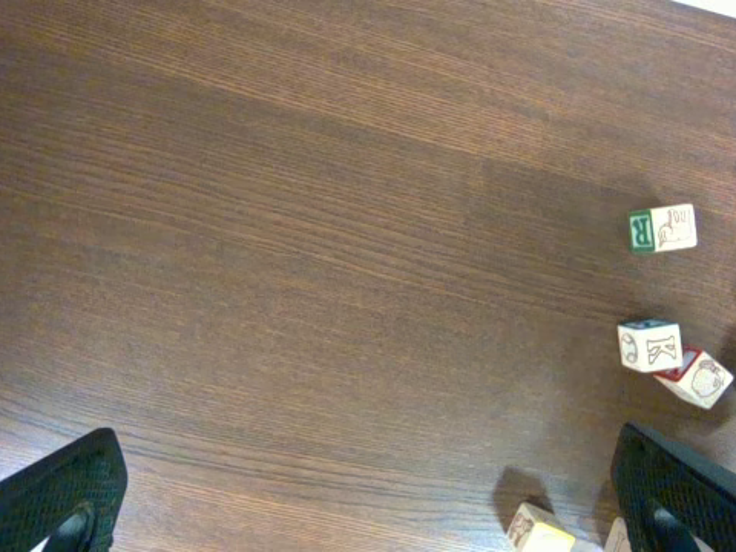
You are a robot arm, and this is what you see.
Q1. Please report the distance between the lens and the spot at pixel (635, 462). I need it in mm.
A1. 88mm.

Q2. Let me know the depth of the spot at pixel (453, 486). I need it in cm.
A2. 36.8cm.

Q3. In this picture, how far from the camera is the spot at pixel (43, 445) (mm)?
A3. 351mm.

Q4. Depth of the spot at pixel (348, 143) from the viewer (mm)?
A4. 360mm.

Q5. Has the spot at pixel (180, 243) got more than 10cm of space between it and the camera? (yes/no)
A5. Yes.

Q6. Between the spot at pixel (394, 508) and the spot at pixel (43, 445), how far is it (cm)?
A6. 25.5cm.

